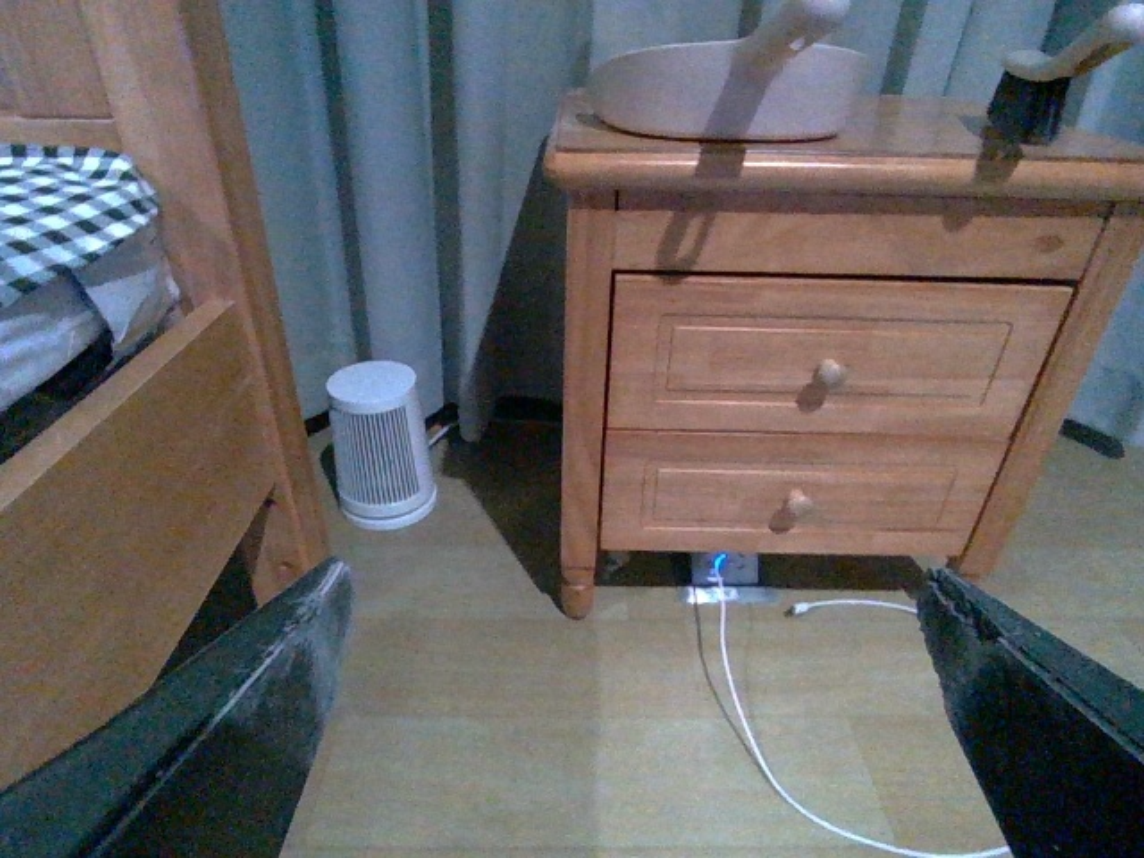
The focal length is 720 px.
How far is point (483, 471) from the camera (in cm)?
107.2
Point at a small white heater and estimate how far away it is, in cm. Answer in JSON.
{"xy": [378, 445], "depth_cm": 92.6}
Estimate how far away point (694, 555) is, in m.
0.866
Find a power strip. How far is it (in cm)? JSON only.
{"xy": [721, 585], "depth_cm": 82.1}
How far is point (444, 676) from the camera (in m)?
0.746
